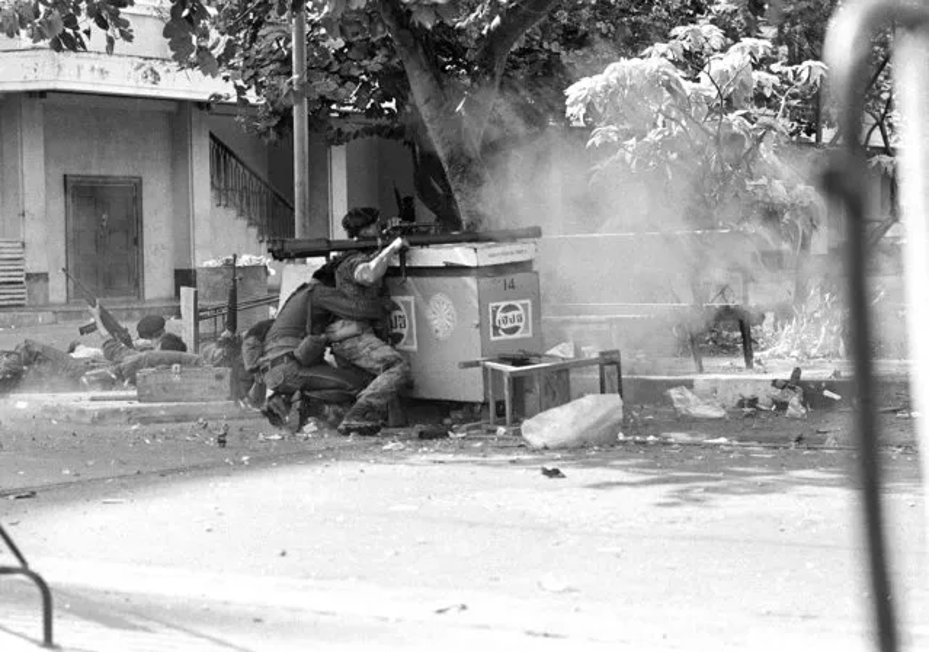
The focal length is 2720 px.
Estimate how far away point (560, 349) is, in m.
17.885
